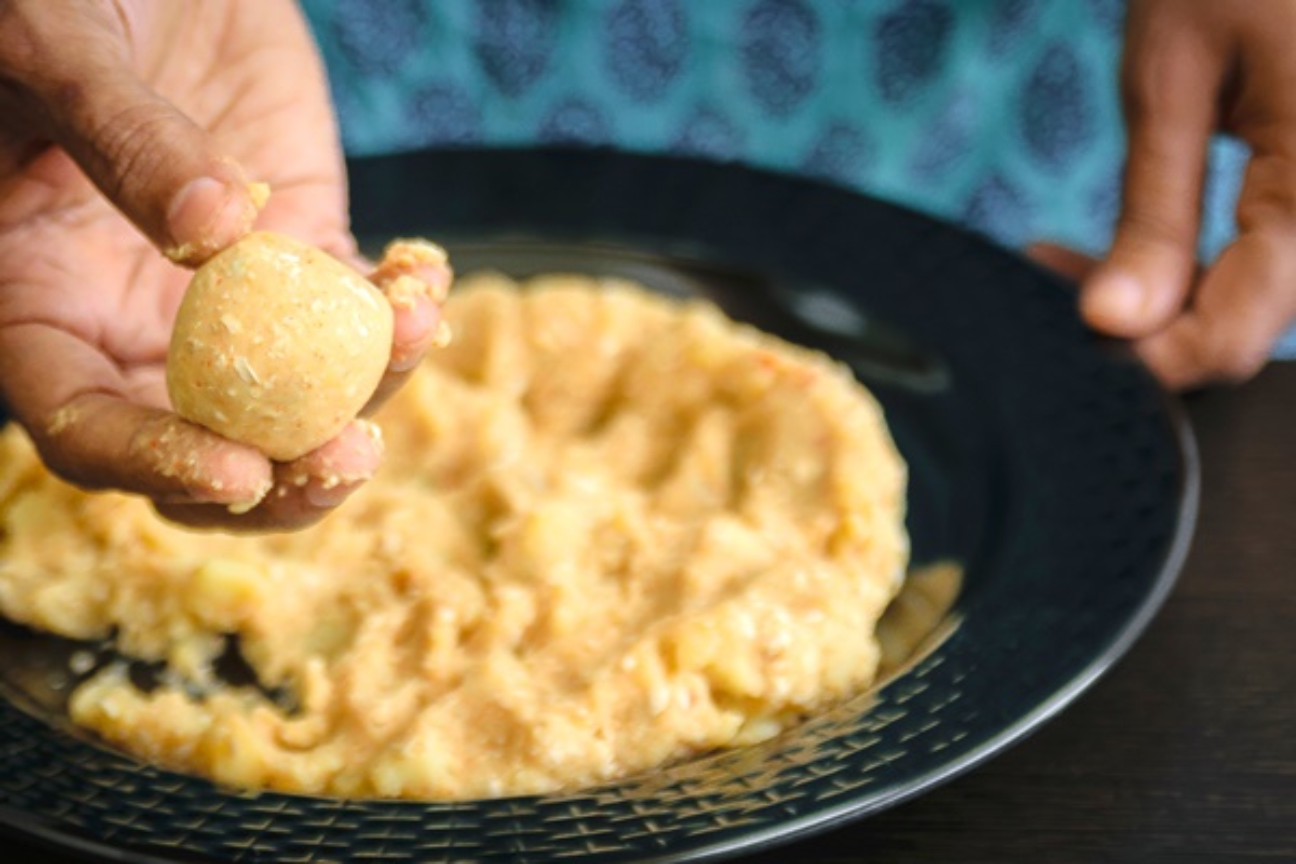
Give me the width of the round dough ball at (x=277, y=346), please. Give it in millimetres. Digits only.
40

